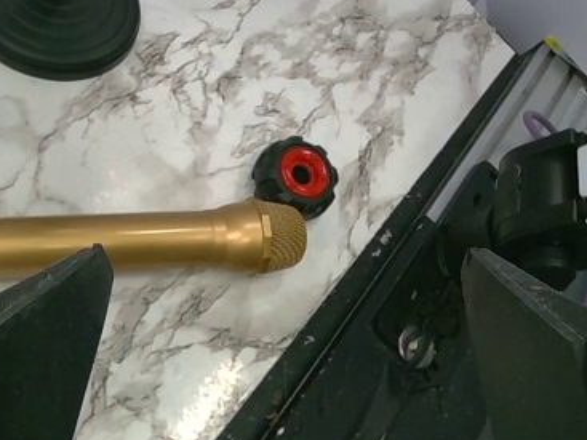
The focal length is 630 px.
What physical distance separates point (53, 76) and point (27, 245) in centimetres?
12.2

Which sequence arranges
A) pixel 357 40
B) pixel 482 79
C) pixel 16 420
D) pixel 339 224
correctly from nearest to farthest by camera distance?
pixel 16 420
pixel 339 224
pixel 357 40
pixel 482 79

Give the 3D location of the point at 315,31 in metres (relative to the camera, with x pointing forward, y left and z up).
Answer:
(0.512, -0.019, 0.157)

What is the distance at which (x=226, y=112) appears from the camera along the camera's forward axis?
0.446 m

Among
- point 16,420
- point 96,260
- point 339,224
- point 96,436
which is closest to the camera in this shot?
point 16,420

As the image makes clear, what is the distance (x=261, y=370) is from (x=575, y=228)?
207 mm

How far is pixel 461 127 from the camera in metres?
0.554

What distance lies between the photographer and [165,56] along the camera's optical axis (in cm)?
43.8

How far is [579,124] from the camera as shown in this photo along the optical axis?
0.633m

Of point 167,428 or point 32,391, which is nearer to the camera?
point 32,391

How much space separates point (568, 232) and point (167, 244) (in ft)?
0.763

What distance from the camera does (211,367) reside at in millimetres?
385

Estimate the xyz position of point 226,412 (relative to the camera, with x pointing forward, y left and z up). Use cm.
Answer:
(38.0, 4.0, -11.4)

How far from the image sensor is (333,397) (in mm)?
413

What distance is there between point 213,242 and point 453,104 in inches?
11.53

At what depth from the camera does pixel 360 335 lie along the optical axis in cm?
43.8

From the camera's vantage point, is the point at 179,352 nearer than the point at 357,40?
Yes

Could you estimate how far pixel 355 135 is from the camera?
494 mm

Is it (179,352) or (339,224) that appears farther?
(339,224)

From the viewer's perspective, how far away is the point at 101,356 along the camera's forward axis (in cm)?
35.8

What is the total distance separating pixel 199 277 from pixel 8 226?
0.384 ft

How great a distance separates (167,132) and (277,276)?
0.399 ft

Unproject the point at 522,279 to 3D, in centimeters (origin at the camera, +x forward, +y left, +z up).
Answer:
(12.0, -4.4, -1.1)
